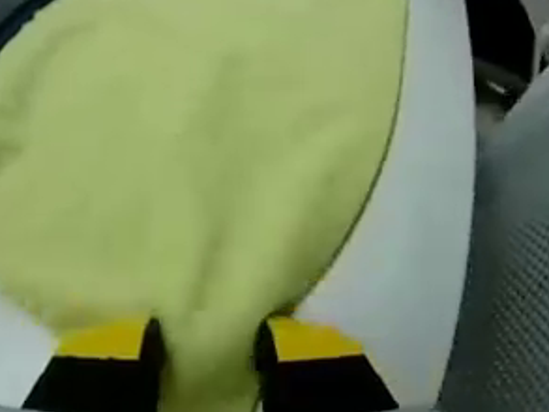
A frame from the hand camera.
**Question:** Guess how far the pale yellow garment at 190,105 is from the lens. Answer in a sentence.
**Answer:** The z-distance from the camera to the pale yellow garment at 190,105 is 6.8 inches.

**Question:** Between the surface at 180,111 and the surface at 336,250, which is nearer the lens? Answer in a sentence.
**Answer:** Of the surface at 180,111 and the surface at 336,250, the one nearer the lens is the surface at 336,250.

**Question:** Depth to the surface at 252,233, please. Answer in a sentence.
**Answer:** The surface at 252,233 lies at roughly 5.7 inches from the camera.

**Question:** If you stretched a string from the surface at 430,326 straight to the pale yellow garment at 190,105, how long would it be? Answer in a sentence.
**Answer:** As the crow flies, the surface at 430,326 to the pale yellow garment at 190,105 is 5.4 inches.

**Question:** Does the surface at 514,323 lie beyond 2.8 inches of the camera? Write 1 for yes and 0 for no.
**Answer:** 1

